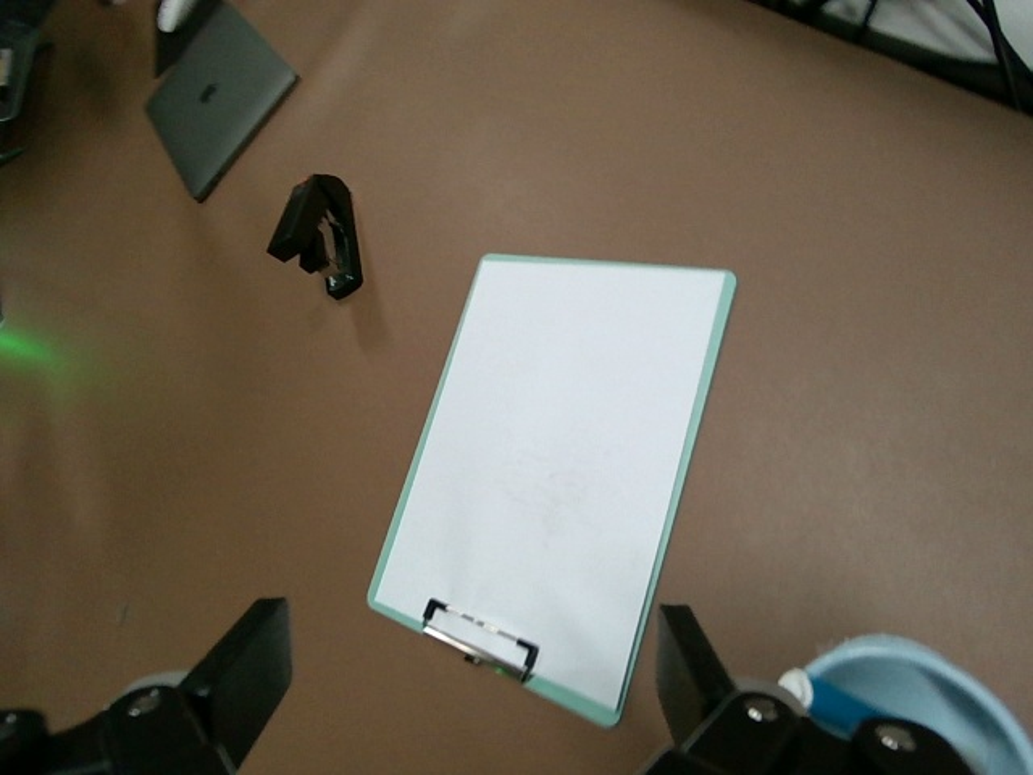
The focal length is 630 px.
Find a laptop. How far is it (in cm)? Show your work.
Pixel: (228, 81)
Edge pixels: (169, 156), (262, 38)
Size in the image = √((262 - 169)² + (156 - 38)²) = 150 px
Real size ≈ 21.3 cm
Distance from the camera = focal length × real size / size in the image = 630 × 21.3 / 150 = 89.5 cm
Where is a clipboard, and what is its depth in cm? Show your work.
Pixel: (528, 533)
Edge pixels: (491, 666), (601, 263)
Size in the image = √((601 - 491)² + (666 - 263)²) = 418 px
Real size ≈ 30.4 cm
Distance from the camera = focal length × real size / size in the image = 630 × 30.4 / 418 = 45.8 cm
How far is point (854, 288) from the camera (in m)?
0.389
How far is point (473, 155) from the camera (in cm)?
59.4
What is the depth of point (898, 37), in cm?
43.1
